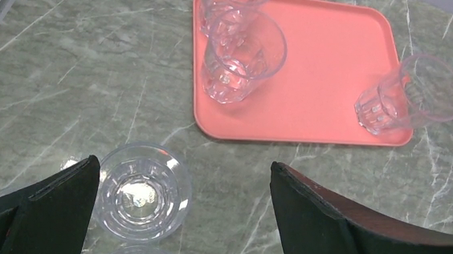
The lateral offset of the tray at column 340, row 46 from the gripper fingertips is 8.4 in to the right.
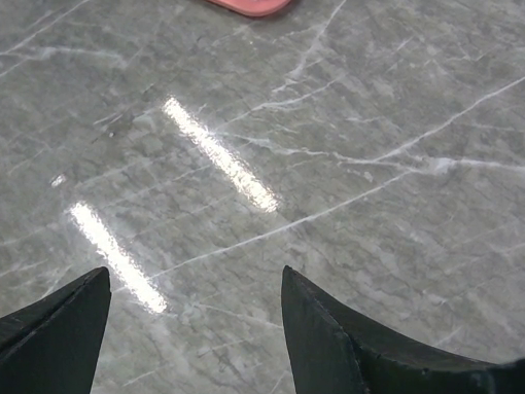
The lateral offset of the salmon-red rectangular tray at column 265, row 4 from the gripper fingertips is 2.1 in to the right.
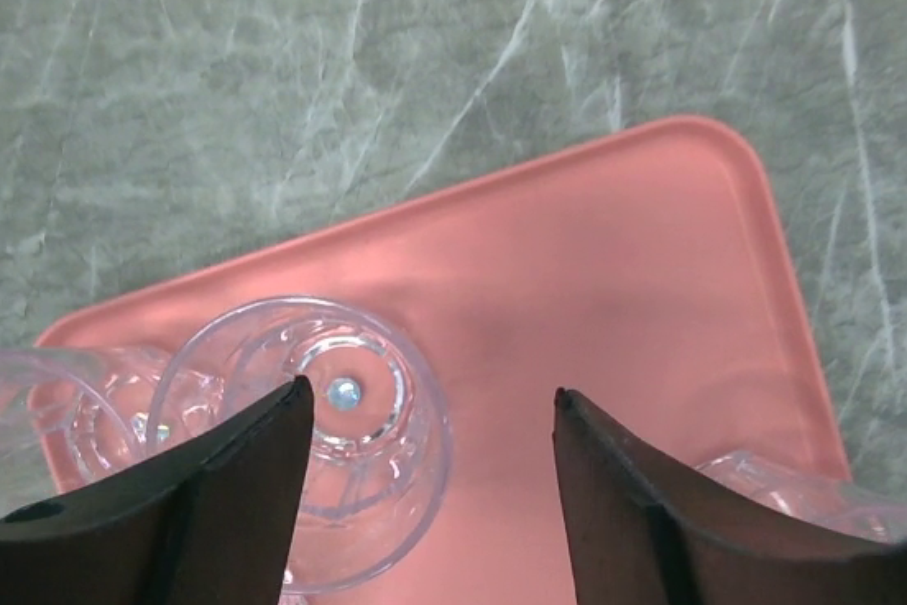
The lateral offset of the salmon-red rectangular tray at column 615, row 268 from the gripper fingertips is 2.7 in to the right.
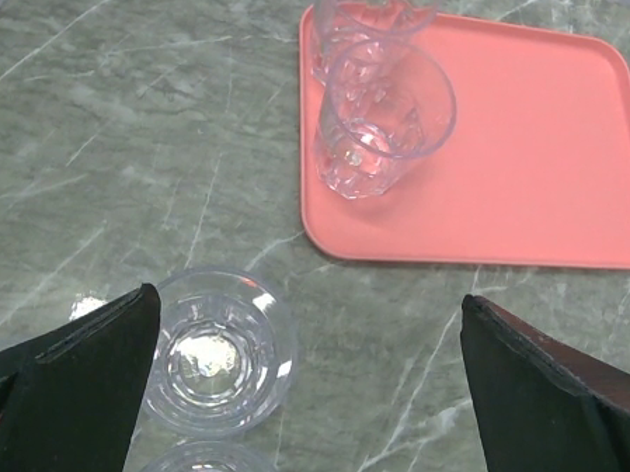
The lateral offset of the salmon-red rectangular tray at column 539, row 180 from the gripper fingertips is 6.9 in to the right.
